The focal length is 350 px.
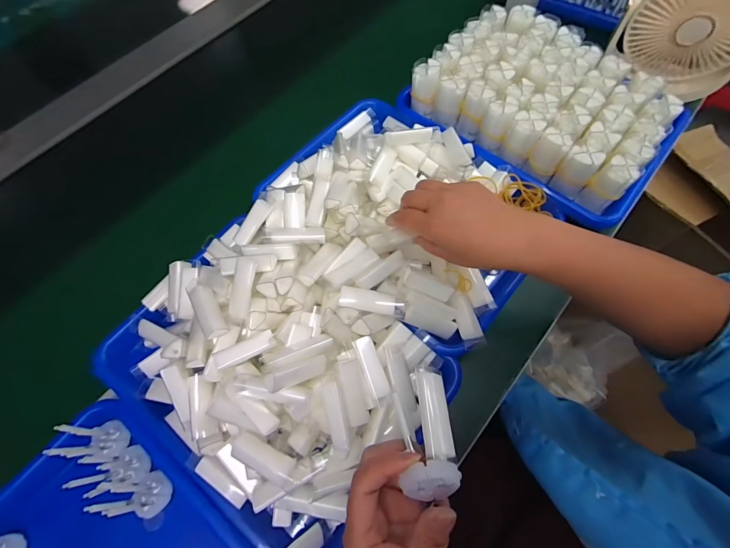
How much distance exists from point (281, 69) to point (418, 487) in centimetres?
110.3

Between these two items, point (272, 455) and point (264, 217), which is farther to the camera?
point (264, 217)

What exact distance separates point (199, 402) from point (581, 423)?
40.6cm

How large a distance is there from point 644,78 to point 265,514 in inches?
25.21

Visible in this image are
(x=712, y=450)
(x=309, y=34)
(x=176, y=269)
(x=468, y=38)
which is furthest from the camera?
(x=309, y=34)

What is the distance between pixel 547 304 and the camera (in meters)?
0.397

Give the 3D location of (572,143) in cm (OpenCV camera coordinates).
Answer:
(23.7, -14.9, 40.1)

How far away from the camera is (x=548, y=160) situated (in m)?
0.417

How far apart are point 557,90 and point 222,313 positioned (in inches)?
18.32

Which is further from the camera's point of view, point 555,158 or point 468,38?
point 468,38

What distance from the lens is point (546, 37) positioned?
0.472 m

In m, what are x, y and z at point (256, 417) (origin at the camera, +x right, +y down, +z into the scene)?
(-0.092, 0.121, 0.298)

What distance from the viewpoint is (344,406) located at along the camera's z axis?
30.4 cm

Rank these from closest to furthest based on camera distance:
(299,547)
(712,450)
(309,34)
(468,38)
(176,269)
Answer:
(712,450) → (299,547) → (176,269) → (468,38) → (309,34)

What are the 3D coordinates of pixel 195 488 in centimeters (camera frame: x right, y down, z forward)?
(-15.7, 19.8, 32.4)

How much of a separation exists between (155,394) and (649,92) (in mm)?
661

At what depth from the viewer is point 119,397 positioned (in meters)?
0.359

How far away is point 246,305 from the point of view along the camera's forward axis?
340 millimetres

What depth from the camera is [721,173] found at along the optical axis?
758mm

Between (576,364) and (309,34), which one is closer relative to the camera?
(576,364)

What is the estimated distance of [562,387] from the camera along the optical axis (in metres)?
0.823

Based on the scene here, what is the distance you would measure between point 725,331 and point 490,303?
17.7cm

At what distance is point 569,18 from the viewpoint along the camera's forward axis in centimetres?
58.7
